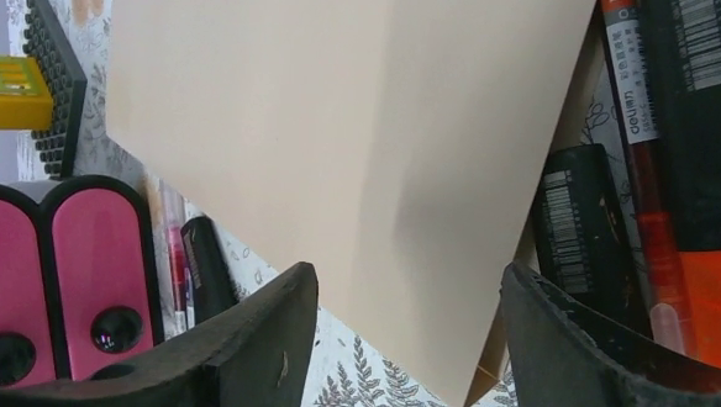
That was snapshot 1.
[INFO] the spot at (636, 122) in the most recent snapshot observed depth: 124 mm
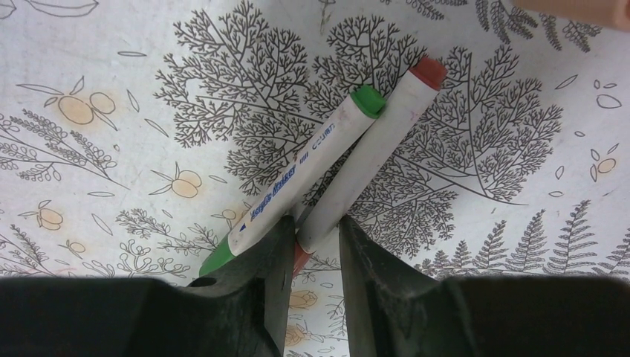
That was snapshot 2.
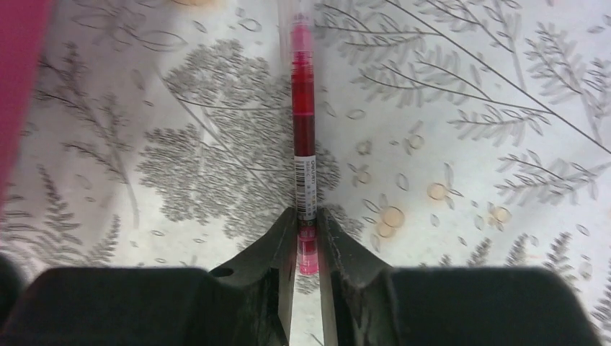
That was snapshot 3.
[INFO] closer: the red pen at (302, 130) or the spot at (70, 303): the spot at (70, 303)
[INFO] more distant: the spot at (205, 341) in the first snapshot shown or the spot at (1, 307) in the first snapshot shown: the spot at (1, 307) in the first snapshot shown
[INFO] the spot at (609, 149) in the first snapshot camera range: 137 mm
